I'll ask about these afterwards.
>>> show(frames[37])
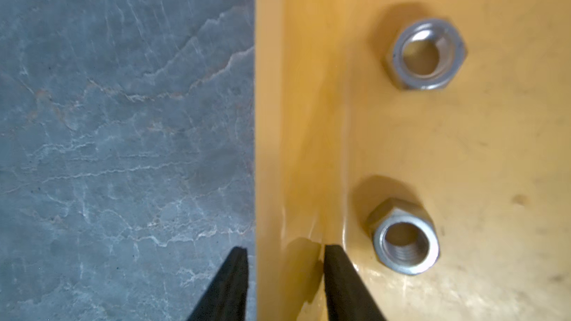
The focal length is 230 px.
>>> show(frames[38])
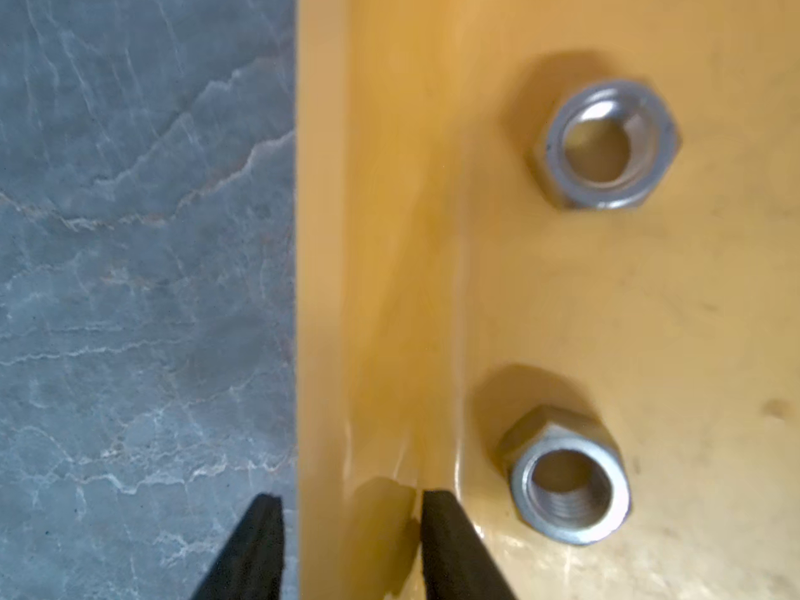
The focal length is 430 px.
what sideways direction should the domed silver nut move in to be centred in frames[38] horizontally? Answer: left
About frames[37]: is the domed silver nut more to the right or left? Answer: right
